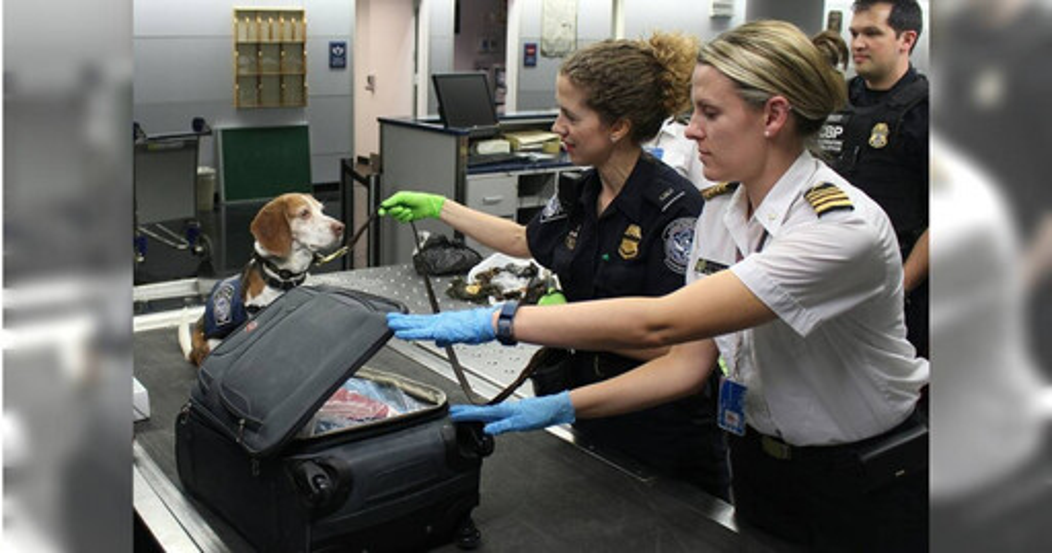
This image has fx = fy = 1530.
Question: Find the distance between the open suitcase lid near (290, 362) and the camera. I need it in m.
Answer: 2.53 m

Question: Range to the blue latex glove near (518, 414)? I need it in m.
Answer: 2.67 m

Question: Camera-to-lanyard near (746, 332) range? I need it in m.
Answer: 2.67 m

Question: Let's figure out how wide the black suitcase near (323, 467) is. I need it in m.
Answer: 0.46 m

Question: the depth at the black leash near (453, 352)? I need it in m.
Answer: 2.97 m

